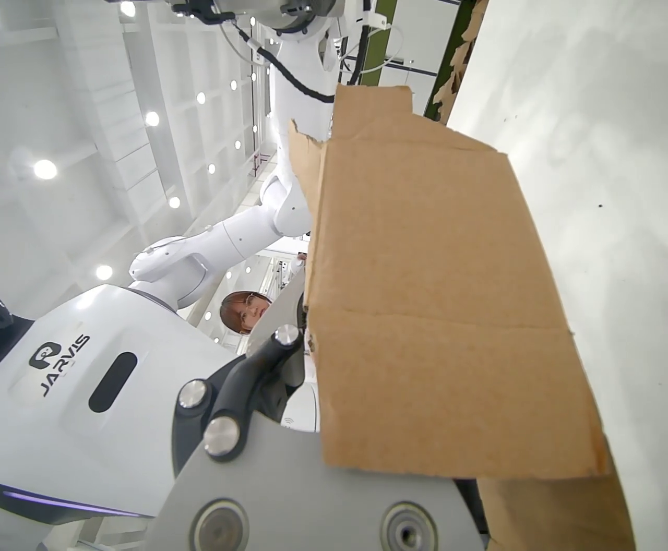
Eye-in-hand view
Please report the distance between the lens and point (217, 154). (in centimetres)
544.9cm from the camera.

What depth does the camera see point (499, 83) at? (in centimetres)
I'd say 32.9cm.

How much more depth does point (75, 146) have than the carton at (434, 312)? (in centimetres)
314.9cm farther.

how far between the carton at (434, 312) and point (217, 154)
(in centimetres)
642.2cm

